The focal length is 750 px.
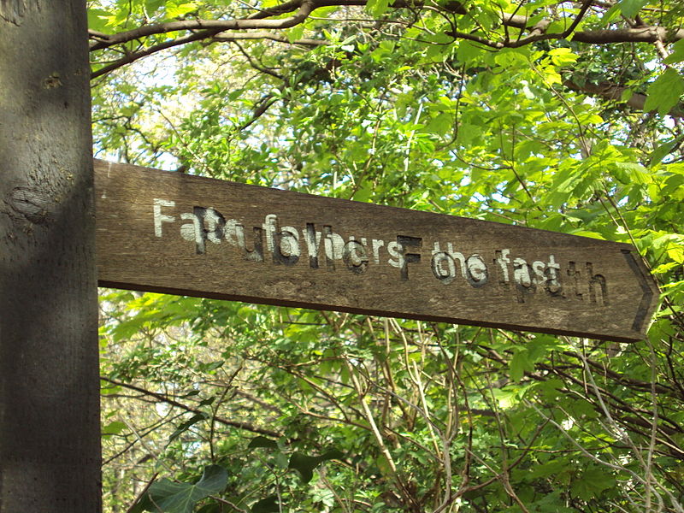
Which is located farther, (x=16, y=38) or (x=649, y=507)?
(x=649, y=507)

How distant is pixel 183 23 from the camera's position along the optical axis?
2.68m

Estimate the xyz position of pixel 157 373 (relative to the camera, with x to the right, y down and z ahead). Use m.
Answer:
(-0.89, 0.56, 3.60)

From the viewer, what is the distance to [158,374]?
3.63 metres

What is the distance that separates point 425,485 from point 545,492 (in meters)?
0.84

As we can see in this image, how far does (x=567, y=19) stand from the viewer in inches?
134

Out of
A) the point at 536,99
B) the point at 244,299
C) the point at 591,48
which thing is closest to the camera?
the point at 244,299

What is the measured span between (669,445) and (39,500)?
226cm

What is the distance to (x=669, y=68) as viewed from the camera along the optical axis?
2.57 m

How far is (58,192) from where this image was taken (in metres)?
1.26

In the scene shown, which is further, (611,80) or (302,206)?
(611,80)

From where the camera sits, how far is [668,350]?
3350 mm

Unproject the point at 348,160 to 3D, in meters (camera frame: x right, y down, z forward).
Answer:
(0.03, -0.47, 3.69)

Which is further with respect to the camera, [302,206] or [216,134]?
[216,134]

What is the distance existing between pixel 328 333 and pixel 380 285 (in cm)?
204

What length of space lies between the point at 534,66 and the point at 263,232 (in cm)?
206

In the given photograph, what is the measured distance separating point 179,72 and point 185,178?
5.47 meters

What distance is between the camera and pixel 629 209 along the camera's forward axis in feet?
11.9

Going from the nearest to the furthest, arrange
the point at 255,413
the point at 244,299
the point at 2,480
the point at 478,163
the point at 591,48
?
1. the point at 2,480
2. the point at 244,299
3. the point at 478,163
4. the point at 591,48
5. the point at 255,413

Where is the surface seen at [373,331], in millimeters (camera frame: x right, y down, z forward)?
(153, 367, 3672)

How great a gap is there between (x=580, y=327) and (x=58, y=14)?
1.46 m

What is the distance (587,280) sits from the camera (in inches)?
81.8

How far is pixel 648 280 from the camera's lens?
7.18ft
